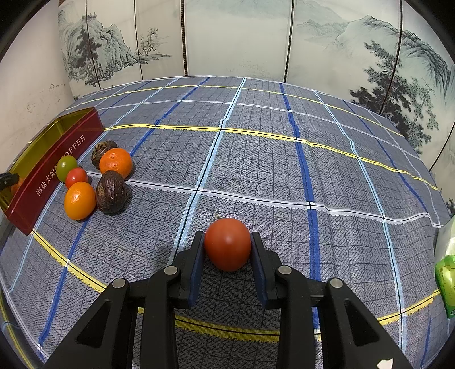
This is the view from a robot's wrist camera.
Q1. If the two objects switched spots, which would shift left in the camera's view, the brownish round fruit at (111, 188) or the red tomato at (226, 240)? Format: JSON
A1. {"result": "the red tomato"}

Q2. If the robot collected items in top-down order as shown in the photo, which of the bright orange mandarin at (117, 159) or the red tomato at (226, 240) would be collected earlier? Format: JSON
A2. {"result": "the bright orange mandarin"}

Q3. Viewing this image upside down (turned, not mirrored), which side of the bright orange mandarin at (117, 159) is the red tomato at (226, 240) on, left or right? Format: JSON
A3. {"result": "left"}

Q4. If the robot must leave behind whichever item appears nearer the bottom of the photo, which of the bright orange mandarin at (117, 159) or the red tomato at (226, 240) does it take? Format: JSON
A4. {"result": "the bright orange mandarin"}

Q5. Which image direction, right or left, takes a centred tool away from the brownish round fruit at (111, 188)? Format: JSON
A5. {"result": "right"}

